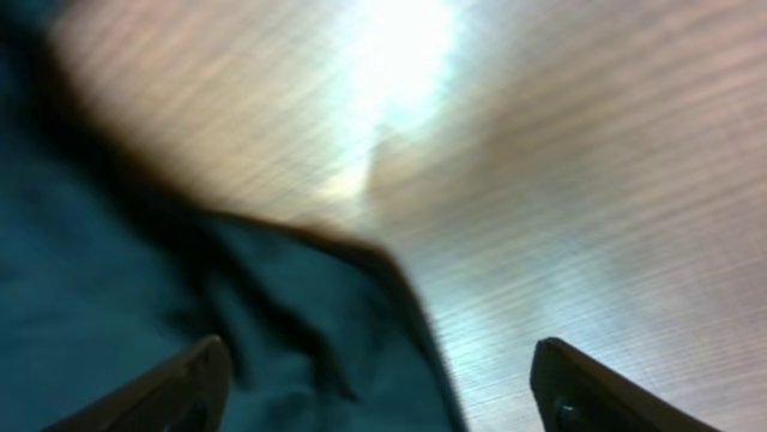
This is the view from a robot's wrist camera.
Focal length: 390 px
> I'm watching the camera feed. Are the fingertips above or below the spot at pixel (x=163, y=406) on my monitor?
above
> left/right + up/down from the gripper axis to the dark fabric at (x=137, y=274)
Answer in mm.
128 millimetres left; 41 millimetres down
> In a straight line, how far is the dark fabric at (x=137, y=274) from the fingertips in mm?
approx 166 millimetres
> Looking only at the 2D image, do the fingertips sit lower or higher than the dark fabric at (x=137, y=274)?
lower
